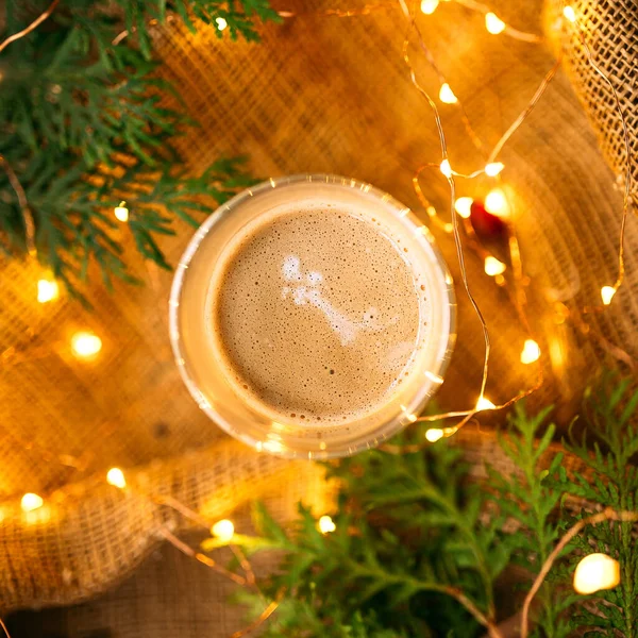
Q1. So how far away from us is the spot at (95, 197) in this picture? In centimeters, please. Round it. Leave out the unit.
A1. 31

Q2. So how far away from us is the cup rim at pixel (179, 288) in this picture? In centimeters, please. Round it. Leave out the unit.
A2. 31

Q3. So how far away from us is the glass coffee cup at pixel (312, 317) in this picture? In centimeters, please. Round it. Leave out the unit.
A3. 32

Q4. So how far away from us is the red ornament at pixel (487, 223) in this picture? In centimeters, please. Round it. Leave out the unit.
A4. 32

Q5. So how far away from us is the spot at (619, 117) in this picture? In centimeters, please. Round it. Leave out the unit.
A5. 30

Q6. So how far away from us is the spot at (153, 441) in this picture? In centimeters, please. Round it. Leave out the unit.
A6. 33

